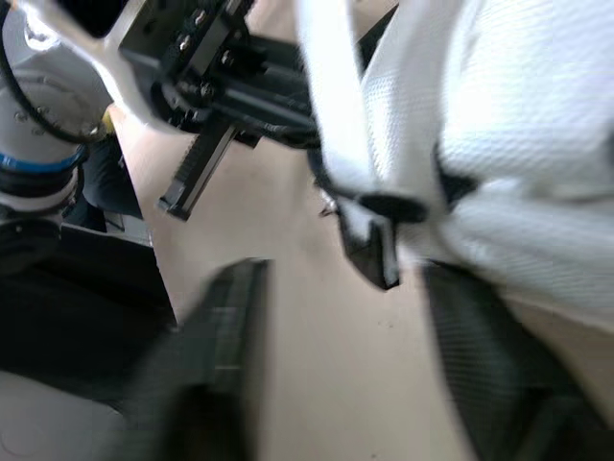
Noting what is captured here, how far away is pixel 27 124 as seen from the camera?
19.6cm

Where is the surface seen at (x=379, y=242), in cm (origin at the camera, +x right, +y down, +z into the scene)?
(1.8, 0.2, 9.3)

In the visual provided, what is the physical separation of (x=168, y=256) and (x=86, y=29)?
0.532ft

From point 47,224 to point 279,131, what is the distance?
23.6 cm

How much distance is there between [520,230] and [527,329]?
0.060 ft

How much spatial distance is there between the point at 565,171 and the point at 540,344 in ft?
0.098

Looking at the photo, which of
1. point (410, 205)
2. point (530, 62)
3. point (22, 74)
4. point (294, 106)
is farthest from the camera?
point (22, 74)

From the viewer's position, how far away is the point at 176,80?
0.130 metres

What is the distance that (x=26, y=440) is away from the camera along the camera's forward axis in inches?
7.73

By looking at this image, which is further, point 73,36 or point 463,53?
point 73,36

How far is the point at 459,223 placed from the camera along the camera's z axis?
0.253ft

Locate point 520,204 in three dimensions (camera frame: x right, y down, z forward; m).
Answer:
(0.037, -0.005, 0.065)

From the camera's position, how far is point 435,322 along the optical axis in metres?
0.086

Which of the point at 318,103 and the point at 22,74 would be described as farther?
the point at 22,74

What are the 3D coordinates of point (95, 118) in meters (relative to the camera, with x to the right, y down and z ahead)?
(-0.124, -0.067, 0.216)

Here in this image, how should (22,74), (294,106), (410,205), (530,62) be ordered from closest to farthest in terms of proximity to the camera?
(530,62) → (410,205) → (294,106) → (22,74)

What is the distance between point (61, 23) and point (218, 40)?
49 mm

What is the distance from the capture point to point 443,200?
0.077 meters

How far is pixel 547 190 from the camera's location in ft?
0.200

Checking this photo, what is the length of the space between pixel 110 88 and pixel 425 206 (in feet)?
0.440

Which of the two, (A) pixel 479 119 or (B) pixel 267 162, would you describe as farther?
(B) pixel 267 162

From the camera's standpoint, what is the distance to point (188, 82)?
0.432 feet

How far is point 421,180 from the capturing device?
0.078 meters
